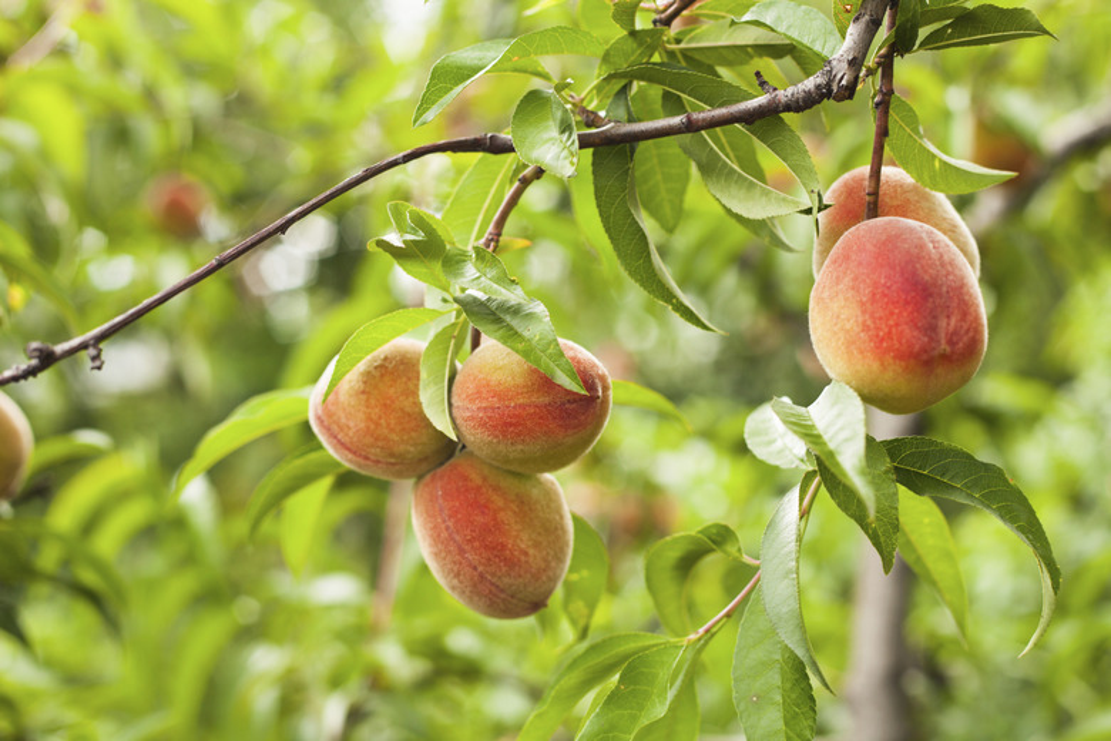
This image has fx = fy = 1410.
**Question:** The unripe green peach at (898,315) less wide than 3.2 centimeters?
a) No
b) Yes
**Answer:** a

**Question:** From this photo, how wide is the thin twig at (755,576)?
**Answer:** 0.3 centimeters

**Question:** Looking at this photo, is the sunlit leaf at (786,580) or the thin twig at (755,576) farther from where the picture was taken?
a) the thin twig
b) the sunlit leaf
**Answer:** a

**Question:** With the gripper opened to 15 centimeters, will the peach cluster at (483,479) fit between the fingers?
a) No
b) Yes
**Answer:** b

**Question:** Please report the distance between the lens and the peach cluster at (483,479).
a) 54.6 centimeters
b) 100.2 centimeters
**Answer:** a

